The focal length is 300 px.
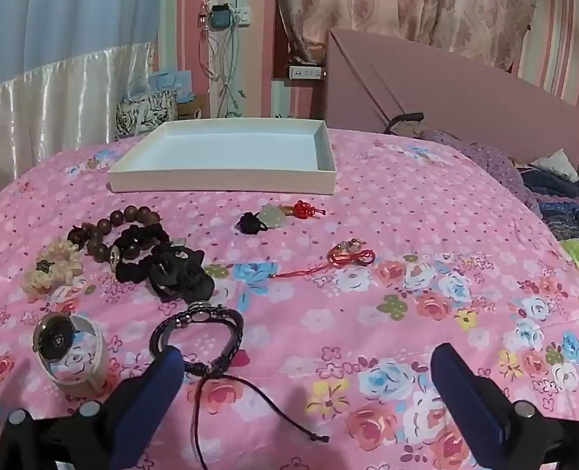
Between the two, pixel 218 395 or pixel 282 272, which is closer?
pixel 218 395

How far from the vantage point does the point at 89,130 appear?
2.358 feet

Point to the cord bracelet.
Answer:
(203, 333)

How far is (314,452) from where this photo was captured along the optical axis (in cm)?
14.6

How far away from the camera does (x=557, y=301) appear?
23.8 cm

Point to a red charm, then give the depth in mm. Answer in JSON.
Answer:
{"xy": [348, 255], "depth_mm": 298}

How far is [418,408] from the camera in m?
0.166

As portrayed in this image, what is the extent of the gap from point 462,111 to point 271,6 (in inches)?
41.50

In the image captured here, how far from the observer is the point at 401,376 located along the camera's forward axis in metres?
0.189

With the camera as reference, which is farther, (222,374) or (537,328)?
(537,328)

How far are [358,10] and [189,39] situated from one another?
77.8 centimetres

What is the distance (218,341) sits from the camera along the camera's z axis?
211 millimetres

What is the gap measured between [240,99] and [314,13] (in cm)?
53.8

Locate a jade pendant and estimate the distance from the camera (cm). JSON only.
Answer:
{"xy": [273, 218], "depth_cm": 33.4}

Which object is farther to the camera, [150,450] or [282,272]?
[282,272]

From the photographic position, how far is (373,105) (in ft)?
4.075

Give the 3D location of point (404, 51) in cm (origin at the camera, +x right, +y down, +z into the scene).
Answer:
(51.3, -86.7, 113.7)

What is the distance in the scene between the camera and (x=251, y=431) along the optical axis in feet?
0.514

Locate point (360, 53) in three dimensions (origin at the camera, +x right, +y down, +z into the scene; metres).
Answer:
(0.301, -0.813, 1.133)

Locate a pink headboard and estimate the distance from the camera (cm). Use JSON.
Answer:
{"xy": [451, 83], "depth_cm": 120.4}

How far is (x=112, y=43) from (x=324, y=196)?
813 millimetres
